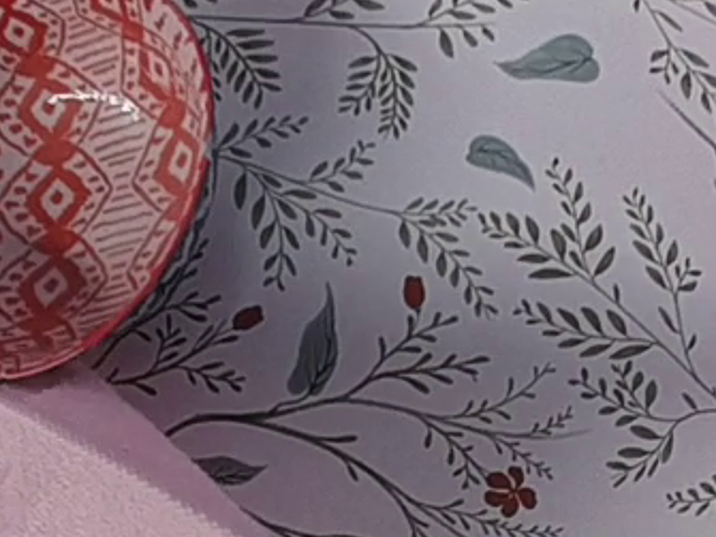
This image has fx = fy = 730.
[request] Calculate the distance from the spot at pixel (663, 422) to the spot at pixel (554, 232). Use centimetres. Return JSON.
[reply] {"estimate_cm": 6.4}
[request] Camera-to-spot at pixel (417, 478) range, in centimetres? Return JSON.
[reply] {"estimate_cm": 20.0}
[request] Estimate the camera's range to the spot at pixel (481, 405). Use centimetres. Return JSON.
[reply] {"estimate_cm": 20.2}
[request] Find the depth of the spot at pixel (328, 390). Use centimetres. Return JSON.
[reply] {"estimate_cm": 20.9}
